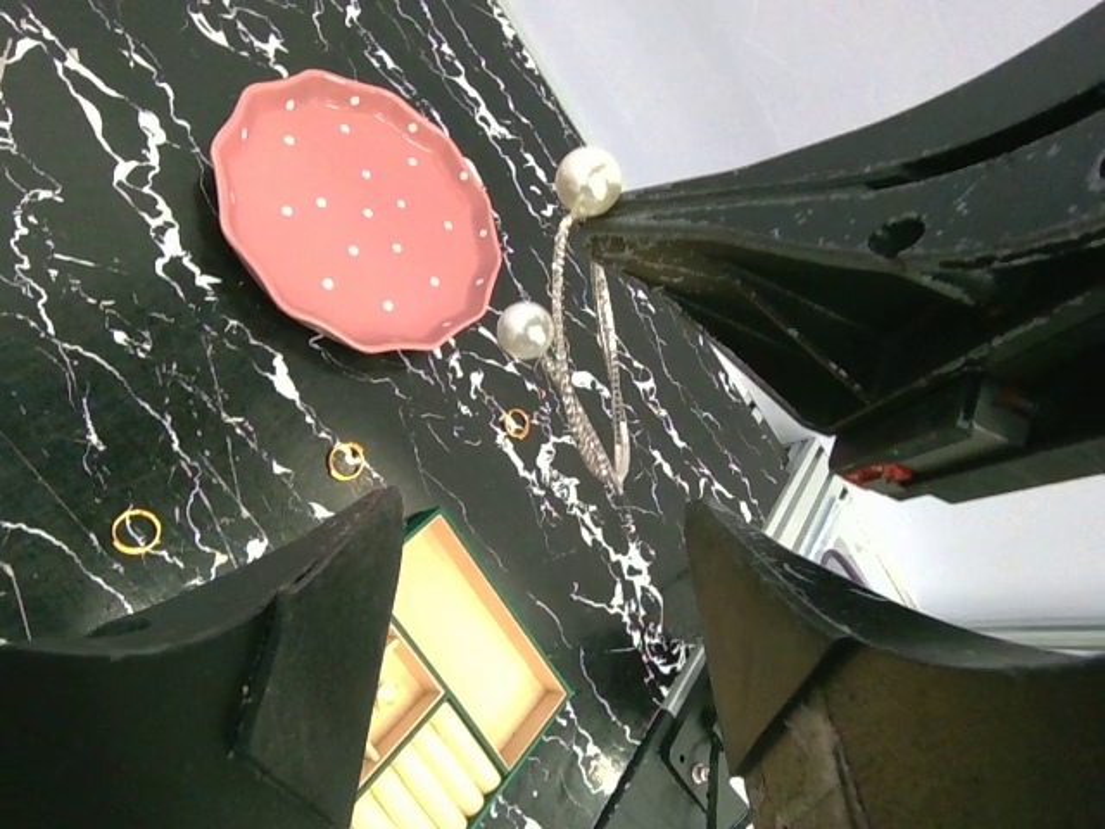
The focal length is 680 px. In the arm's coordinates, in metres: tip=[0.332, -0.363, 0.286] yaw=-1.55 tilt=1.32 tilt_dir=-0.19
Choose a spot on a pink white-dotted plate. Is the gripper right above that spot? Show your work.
Pink white-dotted plate: pixel (354, 208)
Where the gripper would land: (220, 605)
Offset right in the image: about 0.033 m
Offset up in the image: about 0.257 m
Image right, in the arm's axes = (cos(yaw), sin(yaw)) = (cos(-1.55), sin(-1.55)) = (0.021, -1.000)
Image up, in the arm's axes = (-sin(yaw), cos(yaw)) = (1.000, 0.021)
Move = offset right * image right + offset up * image up = 0.033 * (0.021, -1.000) + 0.257 * (1.000, 0.021) = (0.258, -0.028) m
Goal = tip + move = (0.332, -0.363) + (0.258, -0.028) = (0.590, -0.391) m
Length of the move = sqrt(0.258^2 + (-0.028)^2) = 0.260 m
Lined up (within 0.02 m)? 0.260 >= 0.02, so no
